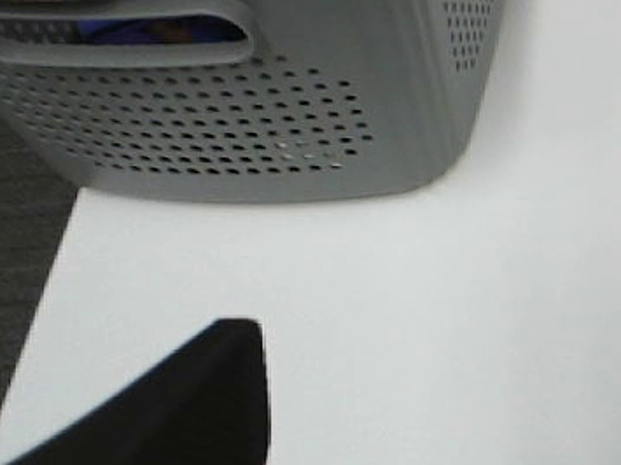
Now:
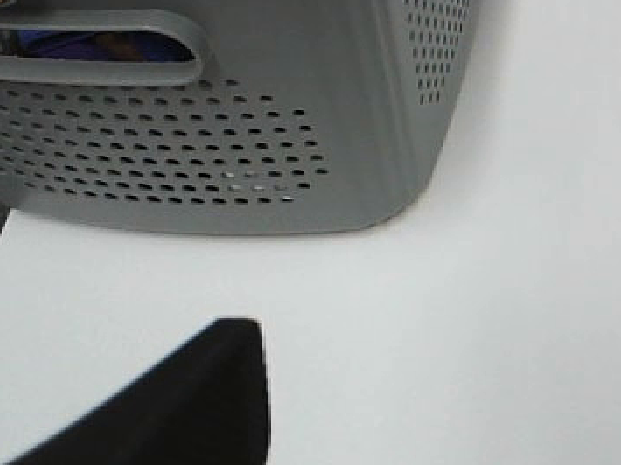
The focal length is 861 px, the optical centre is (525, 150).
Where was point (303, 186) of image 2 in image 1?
[350, 152]
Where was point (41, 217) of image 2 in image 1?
[109, 194]
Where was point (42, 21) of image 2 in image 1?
[108, 11]
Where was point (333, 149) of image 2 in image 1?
[376, 117]
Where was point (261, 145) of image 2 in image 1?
[310, 116]
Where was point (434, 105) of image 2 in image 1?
[470, 72]
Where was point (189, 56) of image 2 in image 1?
[242, 36]
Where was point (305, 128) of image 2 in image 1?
[350, 98]
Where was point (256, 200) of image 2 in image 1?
[307, 168]
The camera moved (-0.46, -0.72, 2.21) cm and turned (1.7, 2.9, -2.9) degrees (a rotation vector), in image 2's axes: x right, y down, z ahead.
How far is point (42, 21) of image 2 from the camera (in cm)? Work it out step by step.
In image 1: (108, 11)
Lens distortion: too large to triangulate
Depth ≈ 30.8 cm
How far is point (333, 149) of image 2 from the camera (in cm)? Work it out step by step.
In image 1: (376, 117)
Lens distortion: small
With the camera's turn undone = (376, 117) rotated by (-1.7, -2.9, 2.9) degrees = (332, 134)
Parallax in y = 134 - 149 = -15 px
Pixels from centre = 134 - 150 = -16 px
Depth = (focal length * move down - pixels from centre * move ahead) / parallax = (861 * (-0.72) - (-16) * 2.21) / (-15) = (-619.92 - (-35.36)) / (-15) = -584.56 / (-15) = 39.0 cm
